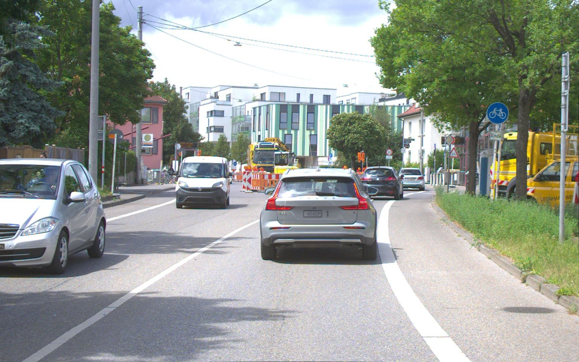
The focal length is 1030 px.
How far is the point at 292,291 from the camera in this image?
12664mm

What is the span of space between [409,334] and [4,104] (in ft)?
118

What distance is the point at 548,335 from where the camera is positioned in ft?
30.9

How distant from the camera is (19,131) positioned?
43.5m

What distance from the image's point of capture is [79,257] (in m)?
14.5

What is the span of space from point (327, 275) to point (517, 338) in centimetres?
526

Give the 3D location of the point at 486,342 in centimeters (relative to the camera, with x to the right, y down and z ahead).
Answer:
(173, 143, 901)

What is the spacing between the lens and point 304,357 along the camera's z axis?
324 inches

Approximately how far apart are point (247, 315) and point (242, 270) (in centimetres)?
466

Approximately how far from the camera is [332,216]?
15.4 m

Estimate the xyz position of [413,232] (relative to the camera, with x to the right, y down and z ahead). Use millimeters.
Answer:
(2845, 1237, 23248)

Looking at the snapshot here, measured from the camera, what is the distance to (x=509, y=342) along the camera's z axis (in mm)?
9126

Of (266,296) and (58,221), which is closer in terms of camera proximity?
(266,296)

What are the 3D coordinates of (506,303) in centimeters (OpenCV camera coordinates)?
(248, 142, 1168)

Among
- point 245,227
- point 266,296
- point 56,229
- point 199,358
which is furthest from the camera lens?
point 245,227

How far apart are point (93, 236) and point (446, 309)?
6.40m

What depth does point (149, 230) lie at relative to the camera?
946 inches

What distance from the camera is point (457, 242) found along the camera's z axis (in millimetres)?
20314

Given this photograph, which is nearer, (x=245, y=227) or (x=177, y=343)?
(x=177, y=343)

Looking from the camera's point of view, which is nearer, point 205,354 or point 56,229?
point 205,354

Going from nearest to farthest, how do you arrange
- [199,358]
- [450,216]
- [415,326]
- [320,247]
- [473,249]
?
[199,358]
[415,326]
[320,247]
[473,249]
[450,216]

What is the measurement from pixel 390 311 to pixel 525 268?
3.71m

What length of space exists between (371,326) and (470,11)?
16.2 meters
